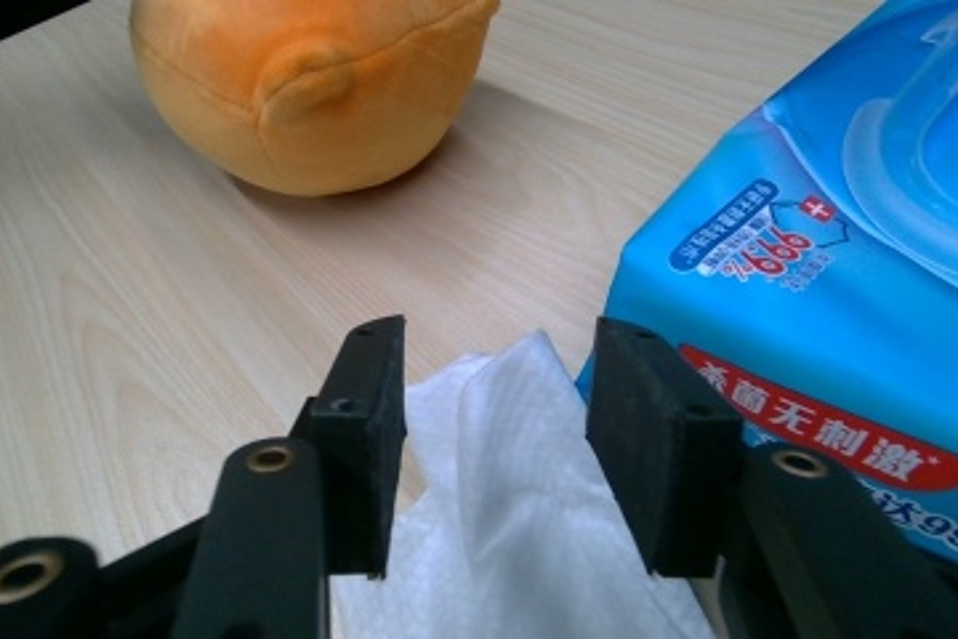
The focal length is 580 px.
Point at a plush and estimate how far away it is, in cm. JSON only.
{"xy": [310, 89], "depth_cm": 18.3}
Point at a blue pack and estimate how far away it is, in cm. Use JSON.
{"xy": [812, 267], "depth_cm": 11.6}
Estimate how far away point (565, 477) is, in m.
0.144
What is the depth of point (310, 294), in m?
0.225
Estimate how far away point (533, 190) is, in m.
0.238
